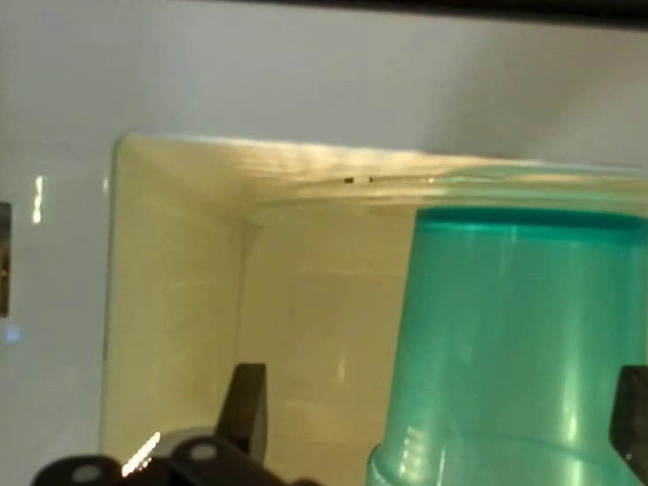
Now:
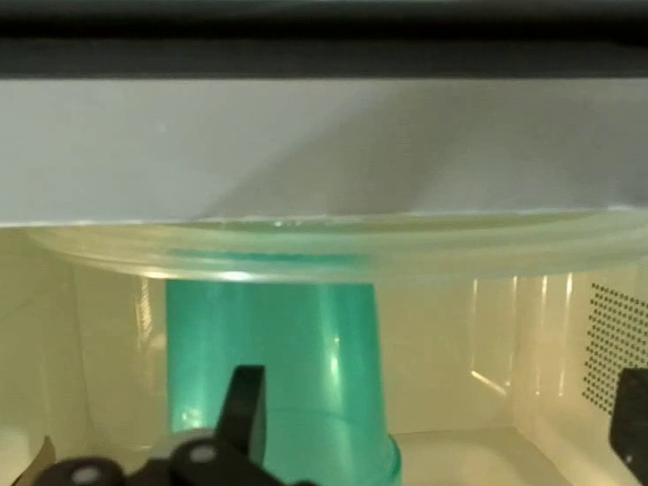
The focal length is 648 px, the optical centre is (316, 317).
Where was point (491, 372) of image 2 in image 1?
hidden
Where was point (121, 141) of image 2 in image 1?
[471, 74]
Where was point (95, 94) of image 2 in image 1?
[454, 28]
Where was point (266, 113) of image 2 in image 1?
[615, 59]
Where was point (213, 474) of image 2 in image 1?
on the gripper
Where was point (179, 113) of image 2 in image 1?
[530, 52]
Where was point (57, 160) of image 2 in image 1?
[407, 87]
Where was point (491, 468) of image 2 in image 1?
out of view
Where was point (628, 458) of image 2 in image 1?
on the gripper
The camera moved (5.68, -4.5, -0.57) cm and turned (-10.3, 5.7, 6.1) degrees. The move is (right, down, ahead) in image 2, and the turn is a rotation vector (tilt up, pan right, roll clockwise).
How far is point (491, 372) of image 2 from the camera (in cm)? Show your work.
Match in image 1: hidden, so can't triangulate
Depth ≈ 44.7 cm
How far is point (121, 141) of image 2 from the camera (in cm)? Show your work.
Match in image 1: (471, 74)
Lens distortion: small
With the camera's turn undone = (471, 74) rotated by (10.3, -5.7, -6.1) degrees = (380, -78)
Parallax in x = 380 − 121 = 259 px
Pixels from centre = 380 − 316 = 64 px
Depth = (focal length × move right − pixels from centre × move ahead) / parallax = (648 × 5.68 − 64 × (-0.57)) / 259 = (3680.64 − (-36.48)) / 259 = 3717.12 / 259 = 14.4 cm
